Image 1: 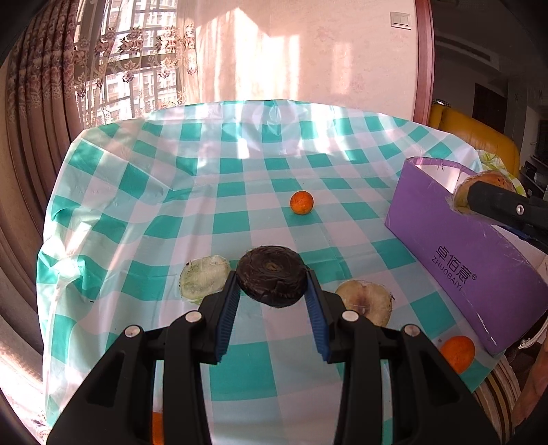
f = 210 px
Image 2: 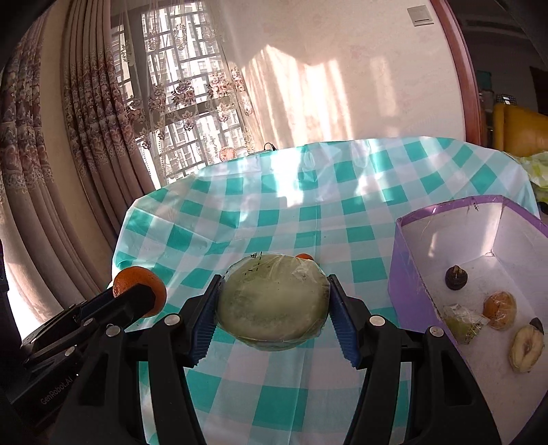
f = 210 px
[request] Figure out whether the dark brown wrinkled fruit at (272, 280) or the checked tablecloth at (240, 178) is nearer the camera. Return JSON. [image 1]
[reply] {"answer": "dark brown wrinkled fruit"}
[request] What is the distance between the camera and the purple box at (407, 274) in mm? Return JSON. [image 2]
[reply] {"answer_mm": 177}
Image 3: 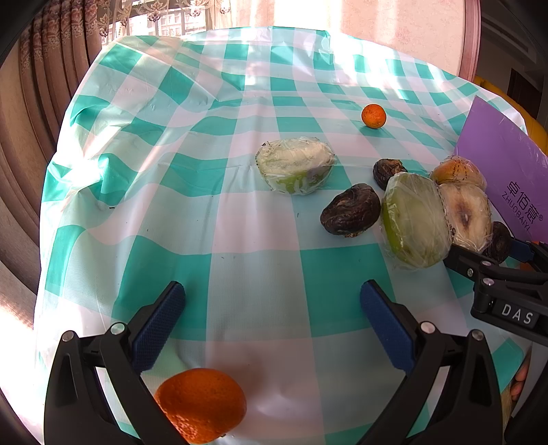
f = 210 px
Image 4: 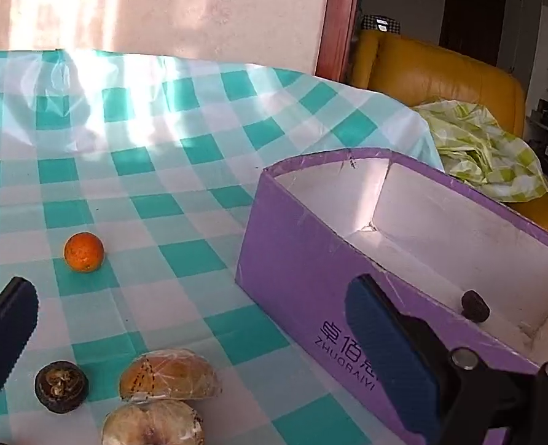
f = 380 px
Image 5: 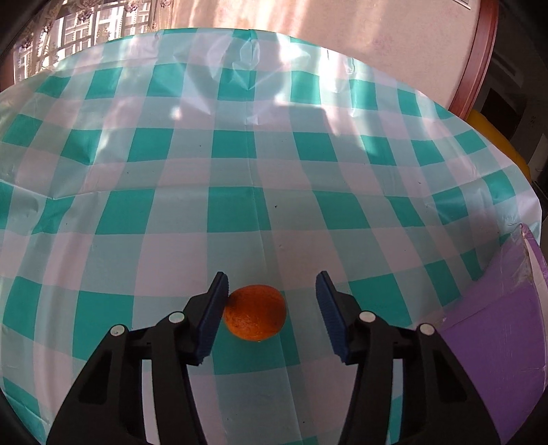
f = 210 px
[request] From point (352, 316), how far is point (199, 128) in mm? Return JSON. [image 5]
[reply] {"answer_mm": 285}
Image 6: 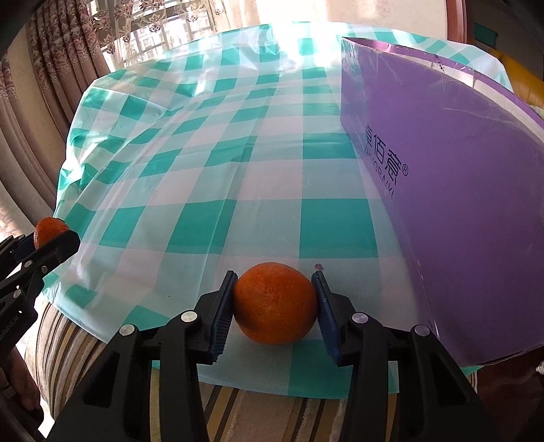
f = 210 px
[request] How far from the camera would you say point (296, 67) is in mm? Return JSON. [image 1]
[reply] {"answer_mm": 847}
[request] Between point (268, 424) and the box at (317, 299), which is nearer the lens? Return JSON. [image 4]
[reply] {"answer": "point (268, 424)"}
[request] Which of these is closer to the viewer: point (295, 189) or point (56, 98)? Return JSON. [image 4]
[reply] {"answer": "point (295, 189)"}
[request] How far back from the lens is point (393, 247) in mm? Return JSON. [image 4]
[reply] {"answer_mm": 492}
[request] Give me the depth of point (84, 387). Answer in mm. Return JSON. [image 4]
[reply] {"answer_mm": 211}
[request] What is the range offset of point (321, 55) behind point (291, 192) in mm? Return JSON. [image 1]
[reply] {"answer_mm": 334}
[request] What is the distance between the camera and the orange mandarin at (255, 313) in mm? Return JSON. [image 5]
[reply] {"answer_mm": 105}
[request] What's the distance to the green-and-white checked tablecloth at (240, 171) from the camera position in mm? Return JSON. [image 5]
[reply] {"answer_mm": 231}
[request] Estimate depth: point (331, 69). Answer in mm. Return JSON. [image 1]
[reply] {"answer_mm": 756}
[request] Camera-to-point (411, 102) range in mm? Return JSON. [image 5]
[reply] {"answer_mm": 304}
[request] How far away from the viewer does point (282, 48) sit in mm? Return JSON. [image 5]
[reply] {"answer_mm": 243}
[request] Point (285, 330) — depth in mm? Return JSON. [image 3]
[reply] {"answer_mm": 101}
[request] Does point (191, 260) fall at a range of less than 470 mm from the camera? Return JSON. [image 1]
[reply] {"answer": true}
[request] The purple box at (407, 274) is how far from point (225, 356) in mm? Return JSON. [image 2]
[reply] {"answer_mm": 250}
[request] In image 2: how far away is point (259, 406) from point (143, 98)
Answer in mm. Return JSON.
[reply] {"answer_mm": 1368}
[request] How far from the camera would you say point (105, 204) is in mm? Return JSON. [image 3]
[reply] {"answer_mm": 155}
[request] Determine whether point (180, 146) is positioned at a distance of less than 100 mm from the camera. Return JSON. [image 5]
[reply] {"answer": false}
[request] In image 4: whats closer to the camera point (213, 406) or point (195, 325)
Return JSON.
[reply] {"answer": "point (213, 406)"}
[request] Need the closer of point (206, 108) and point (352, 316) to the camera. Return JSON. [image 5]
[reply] {"answer": "point (352, 316)"}
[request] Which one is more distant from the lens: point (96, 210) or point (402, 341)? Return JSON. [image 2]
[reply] {"answer": "point (96, 210)"}
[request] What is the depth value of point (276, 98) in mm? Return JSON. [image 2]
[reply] {"answer_mm": 956}
